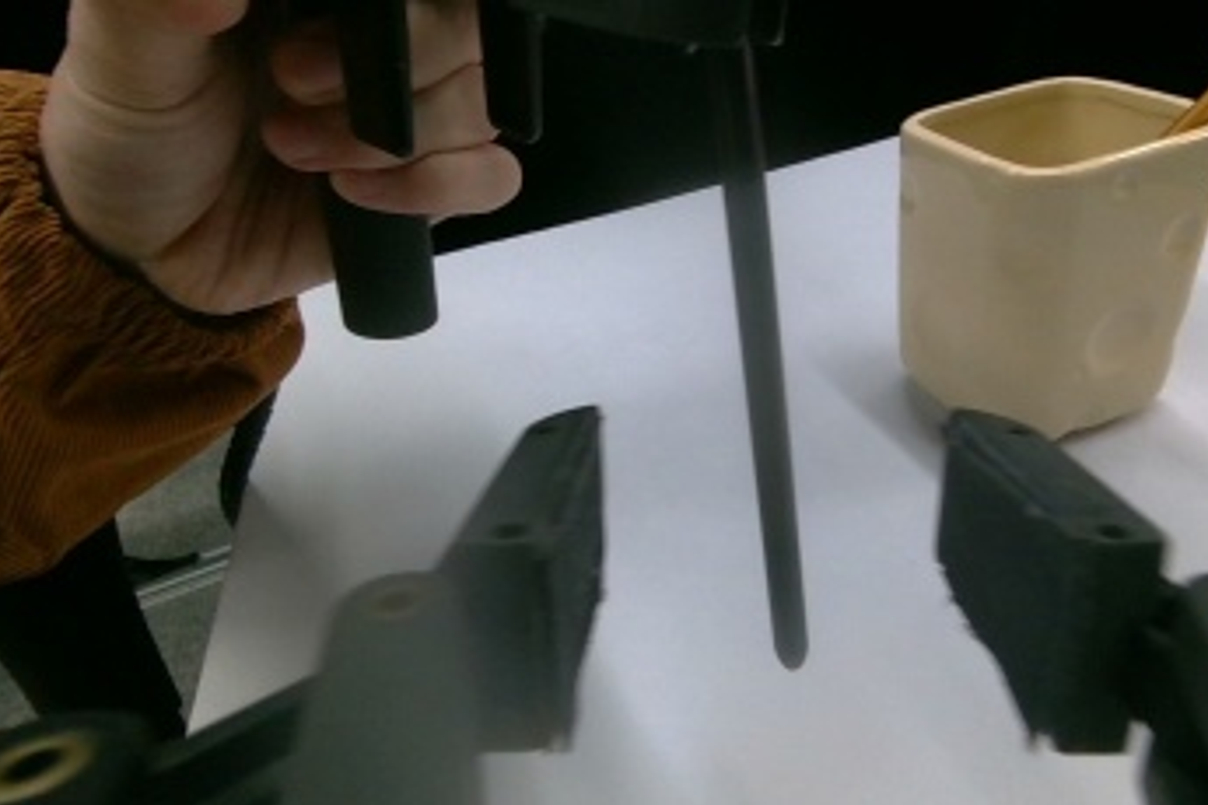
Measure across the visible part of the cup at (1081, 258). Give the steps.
True size ~ 9.8 cm
Endpoints: (902, 216), (1192, 284)
Size in pixels = sqrt((1192 - 902)**2 + (284 - 216)**2) = 298 px
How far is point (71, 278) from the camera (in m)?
0.203
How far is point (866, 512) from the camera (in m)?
0.272
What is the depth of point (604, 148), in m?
0.690
